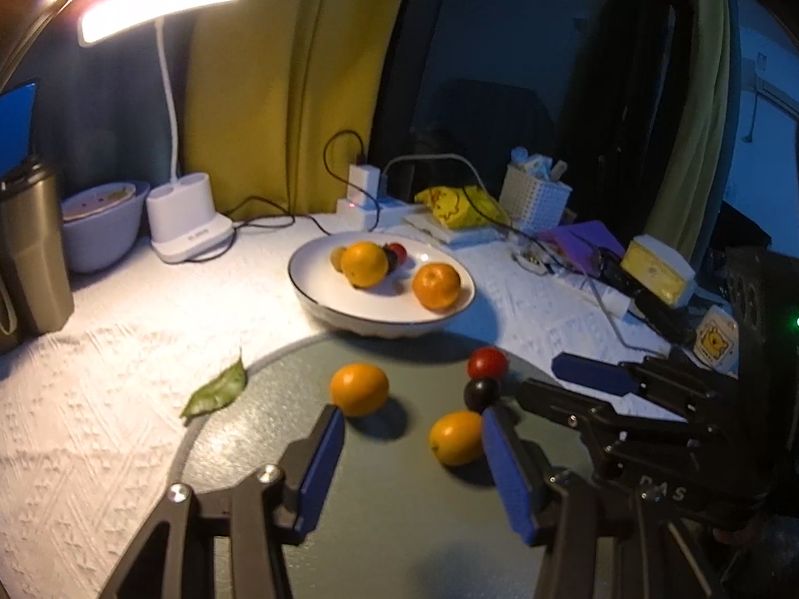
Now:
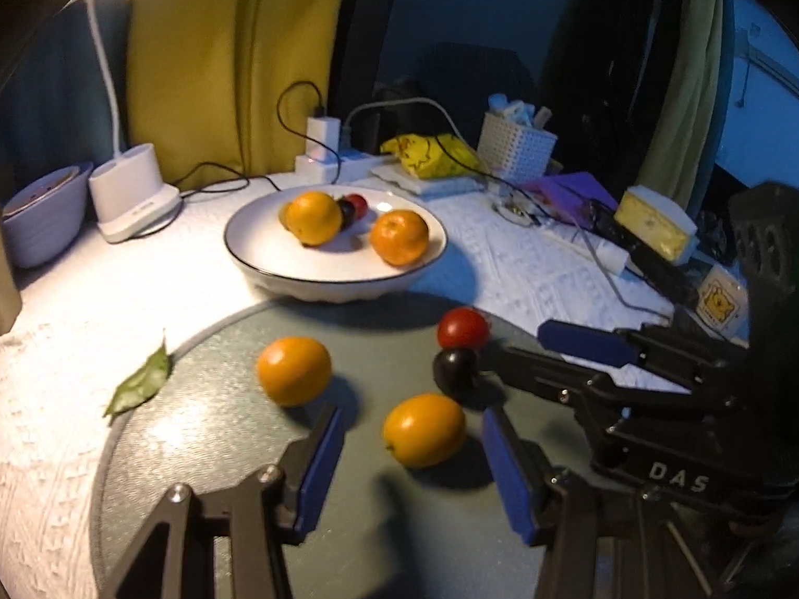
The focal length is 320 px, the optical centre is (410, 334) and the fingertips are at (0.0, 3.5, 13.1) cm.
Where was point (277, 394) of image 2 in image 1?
[347, 407]
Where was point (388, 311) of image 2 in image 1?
[428, 348]
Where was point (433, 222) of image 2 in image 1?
[463, 273]
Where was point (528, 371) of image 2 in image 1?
[542, 399]
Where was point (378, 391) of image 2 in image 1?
[422, 409]
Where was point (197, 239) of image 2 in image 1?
[254, 270]
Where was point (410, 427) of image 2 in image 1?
[450, 433]
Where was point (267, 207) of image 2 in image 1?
[321, 249]
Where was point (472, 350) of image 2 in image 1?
[495, 380]
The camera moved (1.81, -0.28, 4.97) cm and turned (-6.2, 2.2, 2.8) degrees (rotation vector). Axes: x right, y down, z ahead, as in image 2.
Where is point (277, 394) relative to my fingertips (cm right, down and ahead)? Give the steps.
Same point in image 1: (347, 407)
Lens distortion: too large to triangulate
Depth by eye ≈ 13.4 cm
Right of the camera ≈ -6.0 cm
Down from the camera ≈ 2.7 cm
Offset = (right, down, depth) - fingertips = (-6.0, 2.7, 13.4) - (0.0, 3.5, 13.1) = (-6.0, -0.8, 0.3) cm
If I closed now, would that point be between the fingertips? no
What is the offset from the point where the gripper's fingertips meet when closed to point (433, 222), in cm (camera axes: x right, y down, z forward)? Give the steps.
Same point in image 1: (463, 273)
Lens distortion: small
Without the rotation = (463, 273) rotated by (6.2, -2.2, -2.8) degrees = (448, 234)
Shift in x = 448 - 433 = 15 px
Pixels from centre = 448 - 410 = 38 px
Depth = (focal length × move right - pixels from centre × move ahead) / shift = (320 × 1.81 - 38 × 4.97) / 15 = (579.2 - 188.86) / 15 = 390.34 / 15 = 26.0 cm
Right of the camera ≈ 1.9 cm
Down from the camera ≈ -9.5 cm
Offset = (right, down, depth) - fingertips = (1.9, -9.5, 26.0) - (0.0, 3.5, 13.1) = (1.9, -13.0, 12.9) cm
If I closed now, would that point be between the fingertips? no
